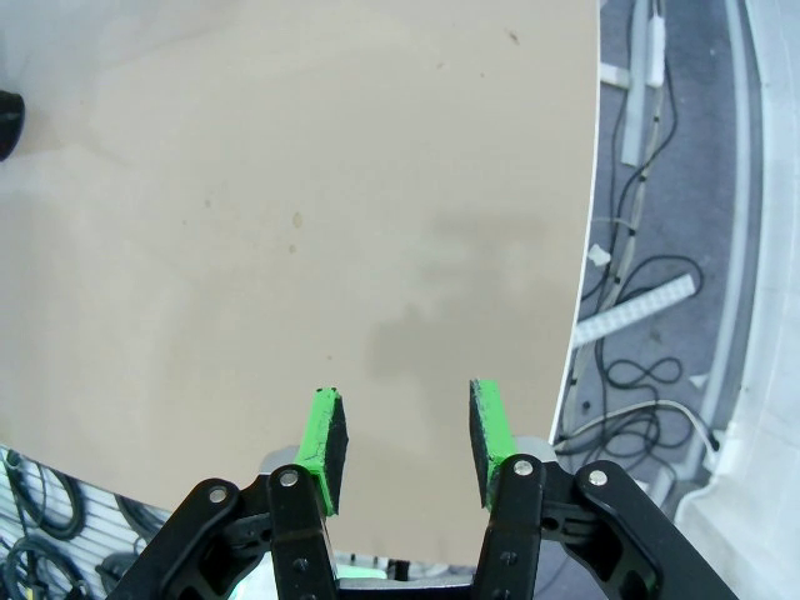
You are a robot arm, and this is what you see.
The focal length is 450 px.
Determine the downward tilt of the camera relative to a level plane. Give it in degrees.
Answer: 83 degrees
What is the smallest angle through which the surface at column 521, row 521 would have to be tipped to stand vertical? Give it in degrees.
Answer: 17 degrees
